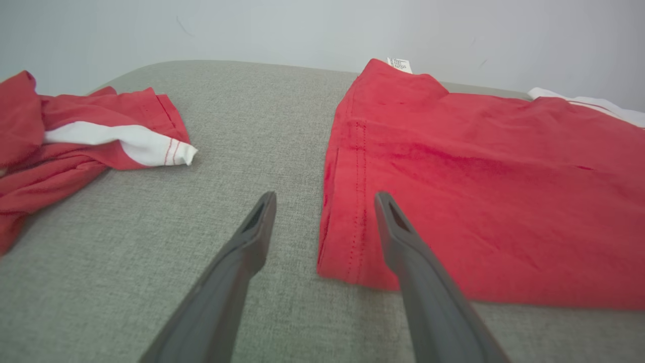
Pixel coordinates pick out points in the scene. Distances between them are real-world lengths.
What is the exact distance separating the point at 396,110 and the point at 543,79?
466 millimetres

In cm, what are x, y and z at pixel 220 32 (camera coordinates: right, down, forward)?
(-19.5, -30.5, 45.2)

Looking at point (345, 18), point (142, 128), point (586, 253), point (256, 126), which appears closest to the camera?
point (586, 253)

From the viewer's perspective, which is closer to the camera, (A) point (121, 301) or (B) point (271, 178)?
(A) point (121, 301)

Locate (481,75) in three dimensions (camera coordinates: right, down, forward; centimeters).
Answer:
(31.1, -23.1, 47.0)

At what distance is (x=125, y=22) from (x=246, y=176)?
21.18 inches

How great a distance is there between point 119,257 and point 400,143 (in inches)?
7.23

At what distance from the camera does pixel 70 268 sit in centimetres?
11.8

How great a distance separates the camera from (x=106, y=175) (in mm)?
159

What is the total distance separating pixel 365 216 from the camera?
0.13m

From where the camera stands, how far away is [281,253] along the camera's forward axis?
0.13 m

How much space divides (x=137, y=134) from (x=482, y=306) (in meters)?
0.22

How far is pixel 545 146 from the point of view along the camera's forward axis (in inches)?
7.75

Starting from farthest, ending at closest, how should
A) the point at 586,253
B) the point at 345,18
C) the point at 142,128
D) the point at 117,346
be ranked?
the point at 345,18 → the point at 142,128 → the point at 586,253 → the point at 117,346

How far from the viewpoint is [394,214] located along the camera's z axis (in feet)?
0.31

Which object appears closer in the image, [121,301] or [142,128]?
[121,301]

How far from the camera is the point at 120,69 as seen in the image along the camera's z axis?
504 mm

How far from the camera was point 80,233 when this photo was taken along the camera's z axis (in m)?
0.13

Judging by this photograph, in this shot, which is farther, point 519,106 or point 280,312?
point 519,106

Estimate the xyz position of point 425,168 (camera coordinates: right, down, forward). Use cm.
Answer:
(7.1, -1.7, 16.9)

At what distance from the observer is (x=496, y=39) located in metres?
0.43

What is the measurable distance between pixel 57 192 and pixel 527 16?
652 millimetres
